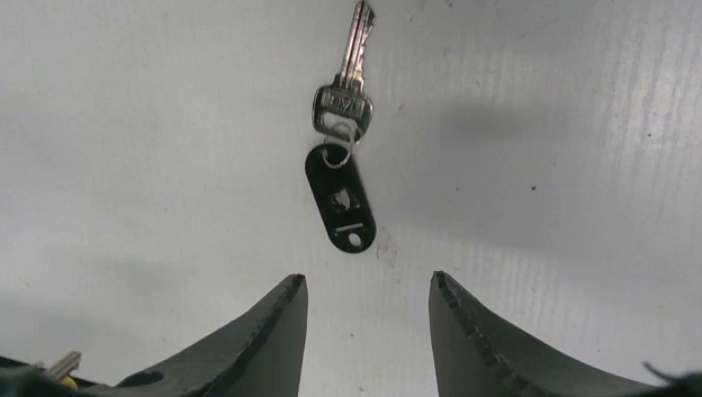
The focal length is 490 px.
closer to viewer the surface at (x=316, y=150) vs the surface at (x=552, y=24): The surface at (x=552, y=24).
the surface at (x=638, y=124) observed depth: 15.7 centimeters.
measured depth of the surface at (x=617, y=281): 17.2 centimeters.
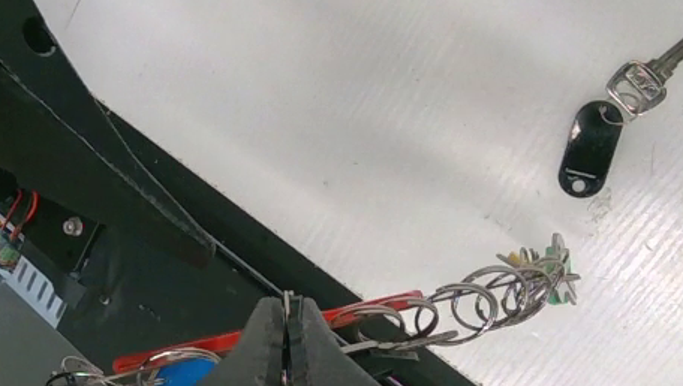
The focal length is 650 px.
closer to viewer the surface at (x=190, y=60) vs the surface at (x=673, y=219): The surface at (x=673, y=219).
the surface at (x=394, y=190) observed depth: 36.8 centimeters.
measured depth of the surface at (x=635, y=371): 32.9 centimeters.
